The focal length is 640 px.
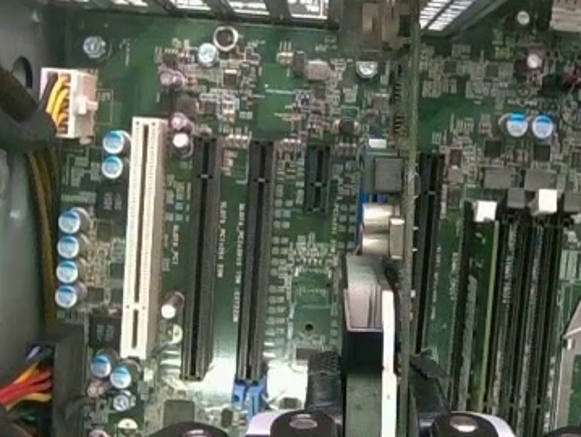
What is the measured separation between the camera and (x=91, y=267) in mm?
243

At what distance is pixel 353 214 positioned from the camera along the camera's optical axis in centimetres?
23.8

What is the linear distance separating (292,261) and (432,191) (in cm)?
5.8

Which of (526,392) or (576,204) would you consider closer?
(576,204)

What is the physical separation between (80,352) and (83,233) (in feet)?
0.141

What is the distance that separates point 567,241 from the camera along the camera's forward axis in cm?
23.5

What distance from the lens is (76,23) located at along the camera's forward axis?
23.4cm

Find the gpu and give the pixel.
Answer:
(369, 327)

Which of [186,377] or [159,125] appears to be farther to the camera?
[186,377]

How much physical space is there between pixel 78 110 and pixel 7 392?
9.2 cm

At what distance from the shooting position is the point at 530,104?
229 millimetres

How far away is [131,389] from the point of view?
0.819 ft

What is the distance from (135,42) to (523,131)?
0.145m

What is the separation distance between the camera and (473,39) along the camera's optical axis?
0.228 m

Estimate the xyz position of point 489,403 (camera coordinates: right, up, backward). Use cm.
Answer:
(7.6, -7.1, -24.3)

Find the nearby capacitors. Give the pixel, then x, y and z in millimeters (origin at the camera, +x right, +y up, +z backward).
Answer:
(67, 246), at (-80, -10, -238)

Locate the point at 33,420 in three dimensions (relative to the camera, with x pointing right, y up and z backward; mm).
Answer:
(-86, -68, -227)

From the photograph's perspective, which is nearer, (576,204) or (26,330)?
(576,204)

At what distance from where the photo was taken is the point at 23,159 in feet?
0.744
